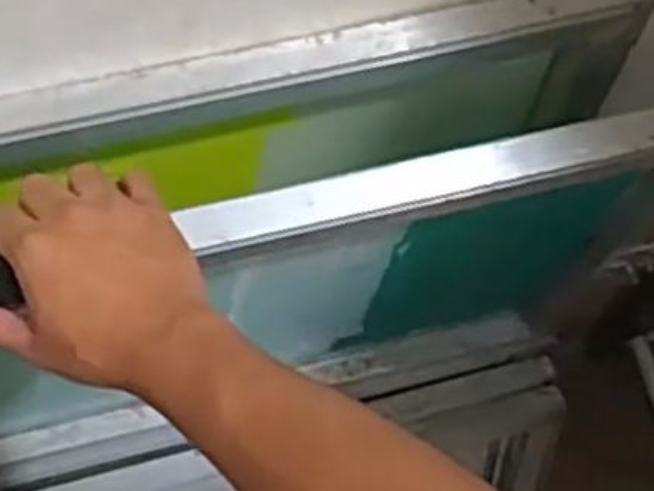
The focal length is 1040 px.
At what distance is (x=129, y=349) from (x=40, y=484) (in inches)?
20.97

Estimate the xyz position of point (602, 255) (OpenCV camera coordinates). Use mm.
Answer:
(213, 7, 827)

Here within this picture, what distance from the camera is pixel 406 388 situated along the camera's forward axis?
103.8 cm

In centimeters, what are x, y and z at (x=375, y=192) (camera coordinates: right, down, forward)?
(2.7, -3.0, 59.9)

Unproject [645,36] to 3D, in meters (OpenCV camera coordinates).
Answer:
(0.218, -0.145, 0.729)

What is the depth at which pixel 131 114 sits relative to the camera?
61.0 centimetres

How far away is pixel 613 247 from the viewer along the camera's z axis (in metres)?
0.824

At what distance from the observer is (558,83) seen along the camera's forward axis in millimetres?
755

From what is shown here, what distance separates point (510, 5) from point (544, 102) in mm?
128

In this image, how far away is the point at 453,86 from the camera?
2.353ft

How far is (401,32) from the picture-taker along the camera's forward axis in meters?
0.636

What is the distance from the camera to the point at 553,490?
61.28 inches

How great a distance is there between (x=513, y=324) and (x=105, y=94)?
0.564 meters

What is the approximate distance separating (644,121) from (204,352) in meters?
0.302

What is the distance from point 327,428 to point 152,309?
132mm

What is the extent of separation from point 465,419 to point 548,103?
0.430 meters

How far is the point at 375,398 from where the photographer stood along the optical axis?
1.027 m

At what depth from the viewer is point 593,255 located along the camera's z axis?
2.704 ft
